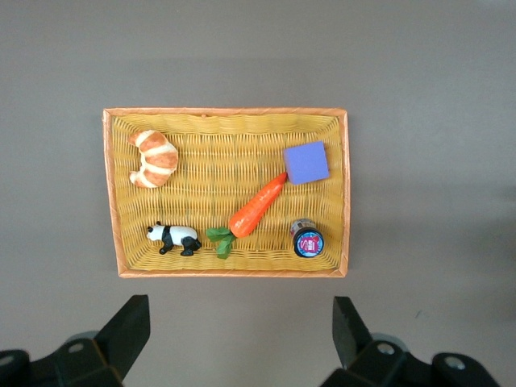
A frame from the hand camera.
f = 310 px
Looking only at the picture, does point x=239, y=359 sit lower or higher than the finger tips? lower
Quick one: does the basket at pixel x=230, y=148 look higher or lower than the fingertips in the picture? higher
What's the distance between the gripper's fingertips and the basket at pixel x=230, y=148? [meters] about 0.432 m
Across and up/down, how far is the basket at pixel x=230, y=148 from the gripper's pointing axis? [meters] 0.045 m left / 0.114 m up
